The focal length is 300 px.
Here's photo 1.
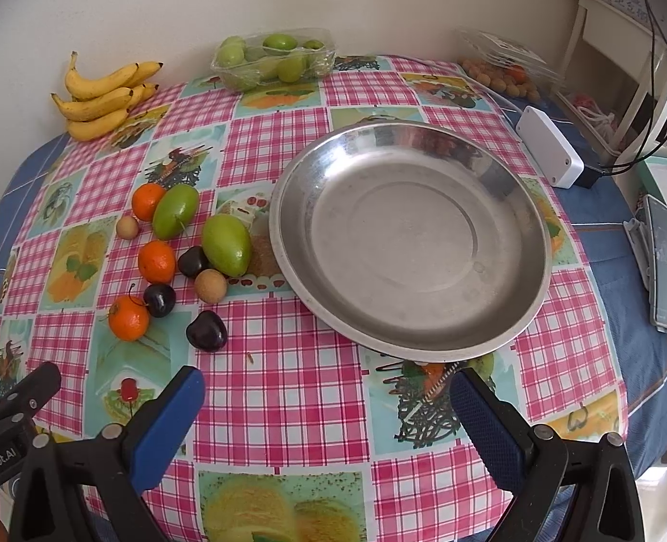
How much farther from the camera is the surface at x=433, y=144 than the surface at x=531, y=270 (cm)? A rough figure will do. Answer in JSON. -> {"answer_cm": 7}
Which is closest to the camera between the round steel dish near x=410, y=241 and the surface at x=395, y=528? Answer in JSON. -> {"answer": "surface at x=395, y=528"}
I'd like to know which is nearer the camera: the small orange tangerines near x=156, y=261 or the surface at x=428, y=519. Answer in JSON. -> {"answer": "surface at x=428, y=519"}
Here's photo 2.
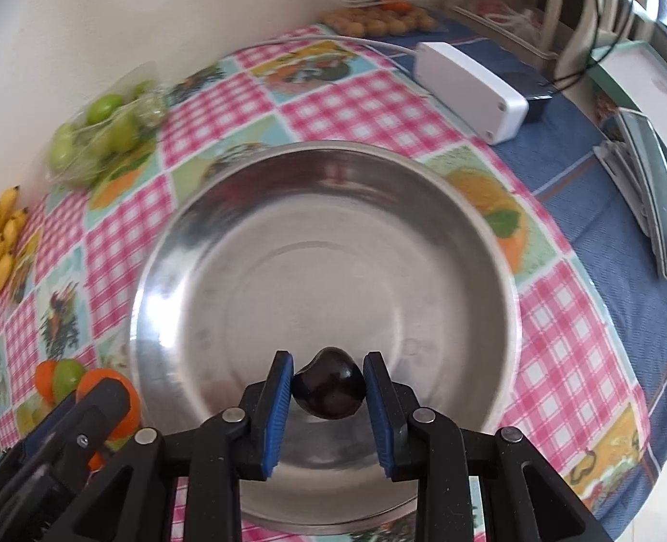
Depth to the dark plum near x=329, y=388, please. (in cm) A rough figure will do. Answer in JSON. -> {"answer_cm": 10}
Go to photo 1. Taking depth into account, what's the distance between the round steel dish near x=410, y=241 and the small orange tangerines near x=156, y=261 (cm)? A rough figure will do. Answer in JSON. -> {"answer_cm": 21}
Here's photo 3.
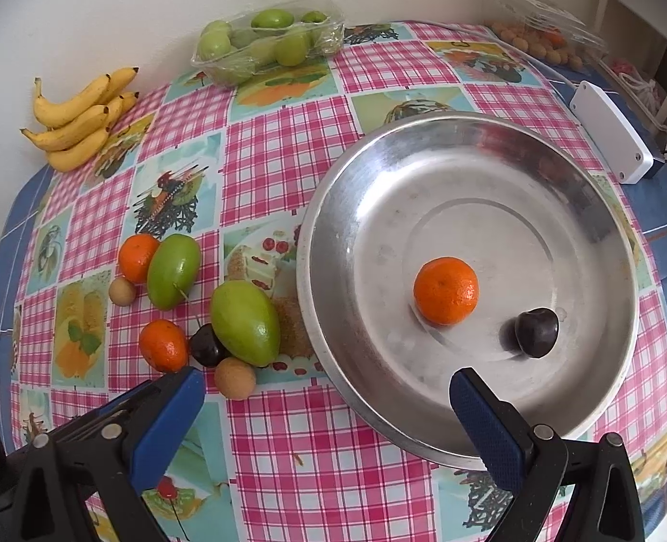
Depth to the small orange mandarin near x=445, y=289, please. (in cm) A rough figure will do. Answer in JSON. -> {"answer_cm": 14}
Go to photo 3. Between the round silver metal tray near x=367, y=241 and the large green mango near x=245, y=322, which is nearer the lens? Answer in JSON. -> {"answer": "large green mango"}
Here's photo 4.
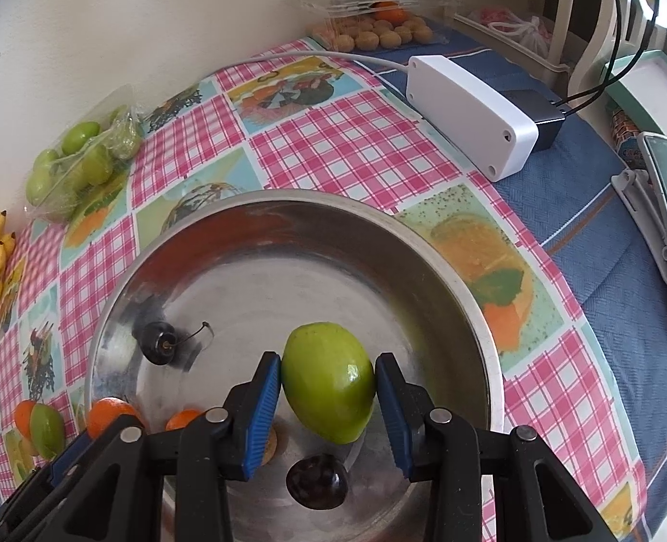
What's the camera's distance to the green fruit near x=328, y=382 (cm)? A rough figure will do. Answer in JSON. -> {"answer_cm": 10}
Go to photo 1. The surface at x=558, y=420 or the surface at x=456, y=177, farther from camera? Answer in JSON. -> {"answer": "surface at x=456, y=177"}
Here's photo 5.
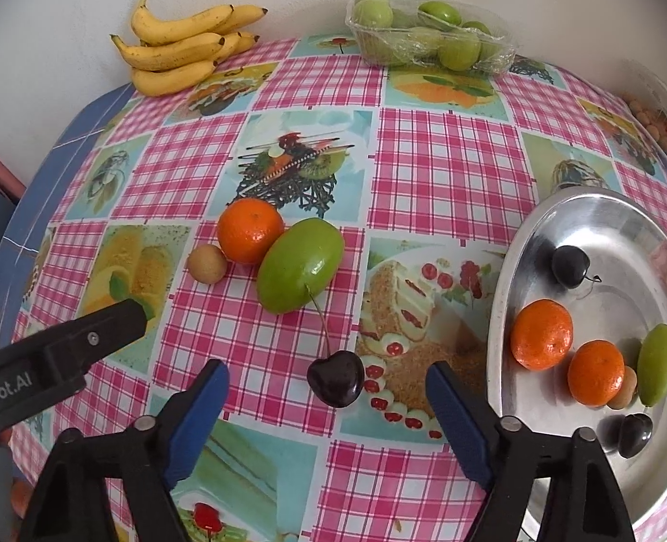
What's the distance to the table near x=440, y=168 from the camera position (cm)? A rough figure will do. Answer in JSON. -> {"answer_cm": 19}
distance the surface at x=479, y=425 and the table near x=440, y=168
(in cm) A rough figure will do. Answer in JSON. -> {"answer_cm": 17}
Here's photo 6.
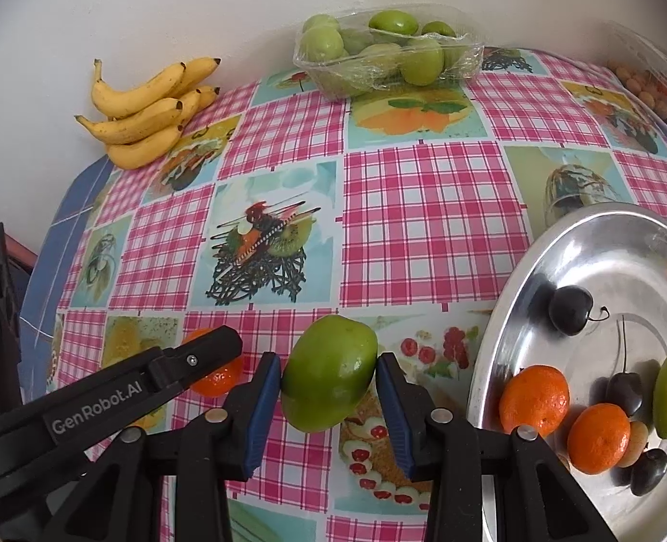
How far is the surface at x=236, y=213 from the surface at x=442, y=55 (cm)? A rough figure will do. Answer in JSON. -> {"answer_cm": 23}
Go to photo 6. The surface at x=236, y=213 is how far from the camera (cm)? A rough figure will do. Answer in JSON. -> {"answer_cm": 23}
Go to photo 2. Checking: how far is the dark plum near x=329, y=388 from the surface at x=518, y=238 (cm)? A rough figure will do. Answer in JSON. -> {"answer_cm": 16}
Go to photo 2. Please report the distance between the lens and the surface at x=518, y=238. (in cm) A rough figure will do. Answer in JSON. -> {"answer_cm": 18}
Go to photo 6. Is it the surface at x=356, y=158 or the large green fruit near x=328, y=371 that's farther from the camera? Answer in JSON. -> {"answer": "surface at x=356, y=158"}
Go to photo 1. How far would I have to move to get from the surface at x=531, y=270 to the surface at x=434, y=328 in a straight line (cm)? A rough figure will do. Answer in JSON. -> {"answer_cm": 10}
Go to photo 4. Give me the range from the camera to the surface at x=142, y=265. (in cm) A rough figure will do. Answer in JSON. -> {"answer_cm": 16}
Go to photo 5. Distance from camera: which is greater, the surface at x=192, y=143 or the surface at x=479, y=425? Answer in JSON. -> {"answer": "surface at x=192, y=143"}
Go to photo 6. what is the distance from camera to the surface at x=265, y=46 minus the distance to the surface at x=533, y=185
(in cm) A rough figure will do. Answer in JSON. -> {"answer_cm": 13}
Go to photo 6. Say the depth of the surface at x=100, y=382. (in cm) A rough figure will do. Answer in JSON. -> {"answer_cm": 6}
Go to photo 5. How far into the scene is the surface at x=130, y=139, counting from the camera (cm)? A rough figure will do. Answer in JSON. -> {"answer_cm": 28}
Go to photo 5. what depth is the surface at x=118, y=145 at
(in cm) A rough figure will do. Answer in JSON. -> {"answer_cm": 28}
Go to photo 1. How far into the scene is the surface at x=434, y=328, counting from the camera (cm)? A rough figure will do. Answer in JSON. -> {"answer_cm": 20}
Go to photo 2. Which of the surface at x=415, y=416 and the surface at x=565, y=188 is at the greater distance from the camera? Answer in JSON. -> {"answer": "surface at x=565, y=188"}
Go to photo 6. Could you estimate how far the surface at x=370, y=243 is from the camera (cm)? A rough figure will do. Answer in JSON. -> {"answer_cm": 19}
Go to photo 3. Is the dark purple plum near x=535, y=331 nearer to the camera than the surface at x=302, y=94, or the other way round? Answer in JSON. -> {"answer": "dark purple plum near x=535, y=331"}
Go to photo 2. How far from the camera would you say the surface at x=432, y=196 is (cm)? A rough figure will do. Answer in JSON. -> {"answer_cm": 17}
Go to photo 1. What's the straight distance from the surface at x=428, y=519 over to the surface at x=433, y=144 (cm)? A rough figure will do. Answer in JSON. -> {"answer_cm": 32}
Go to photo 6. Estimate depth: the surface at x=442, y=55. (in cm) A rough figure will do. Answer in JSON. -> {"answer_cm": 20}
